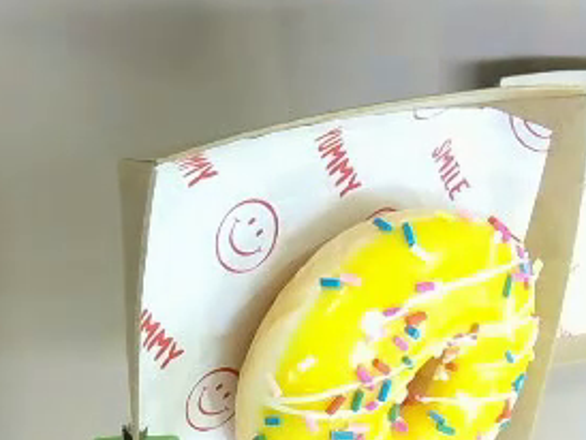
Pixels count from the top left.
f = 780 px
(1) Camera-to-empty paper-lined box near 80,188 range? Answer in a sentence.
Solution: I can't find the empty paper-lined box in this picture.
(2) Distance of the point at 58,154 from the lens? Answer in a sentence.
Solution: The camera sees the point at 58,154 at a depth of 336 millimetres.
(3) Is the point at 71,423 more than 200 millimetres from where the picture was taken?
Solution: Yes.
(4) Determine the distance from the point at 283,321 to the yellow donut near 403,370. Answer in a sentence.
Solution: The point at 283,321 and the yellow donut near 403,370 are 35 millimetres apart.
